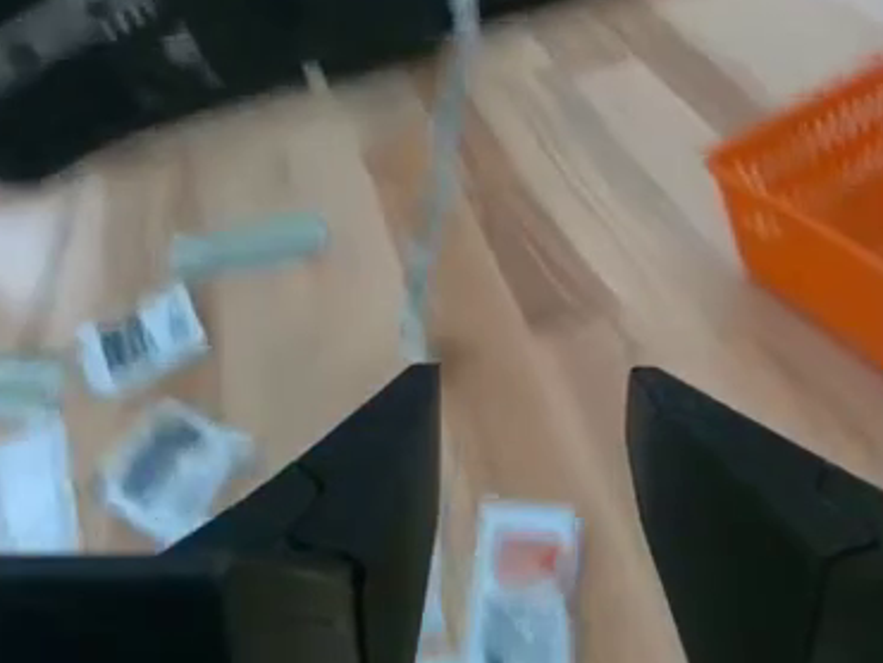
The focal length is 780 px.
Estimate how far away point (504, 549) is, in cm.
25.1
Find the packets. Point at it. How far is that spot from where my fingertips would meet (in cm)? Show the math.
Where the fingertips would meet: at (543, 394), depth ≈ 10.9 cm
Packets: at (144, 342), depth ≈ 36.8 cm
Ahead = object depth - fingertip depth = 36.8 - 10.9 = 25.9 cm
Right of the fingertips ≈ -16.5 cm
Down from the fingertips ≈ 1.9 cm
Straight-line distance = √(ahead² + right² + down²) = √(25.9² + (-16.5)² + 1.9²) = 30.8 cm
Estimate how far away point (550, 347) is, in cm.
31.4
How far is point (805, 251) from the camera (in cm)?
26.7
